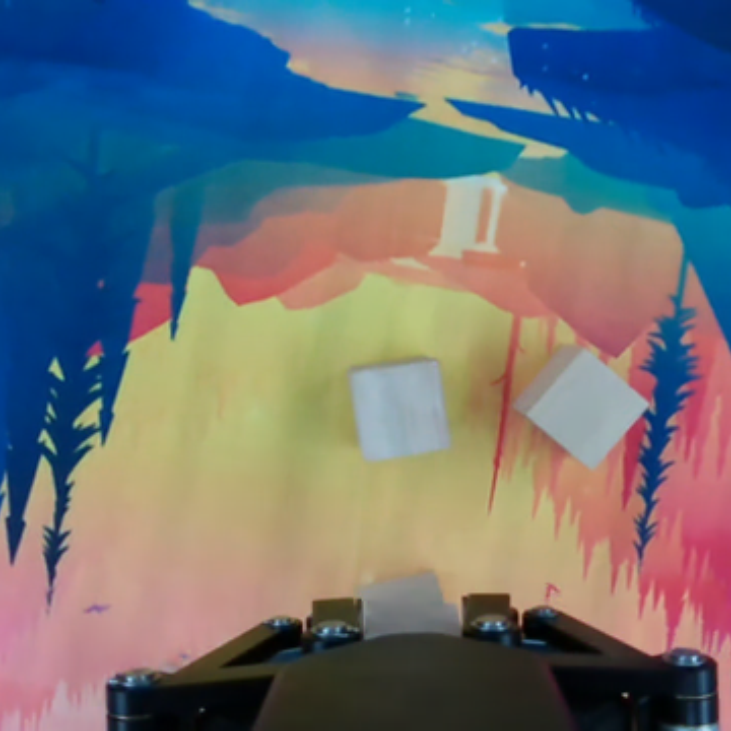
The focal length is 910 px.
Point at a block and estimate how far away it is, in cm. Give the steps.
Pixel: (579, 403)
Edges: (542, 372), (622, 438)
Span in pixels = √((622 − 542)² + (438 − 372)²) = 104 px
Actual span ≈ 3.5 cm
Distance from the camera = focal length × actual span ÷ span in pixels = 910 × 3.5 ÷ 104 = 30.6 cm
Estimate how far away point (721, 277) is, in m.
0.336
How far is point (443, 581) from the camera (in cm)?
33.6
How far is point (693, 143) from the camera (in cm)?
33.1
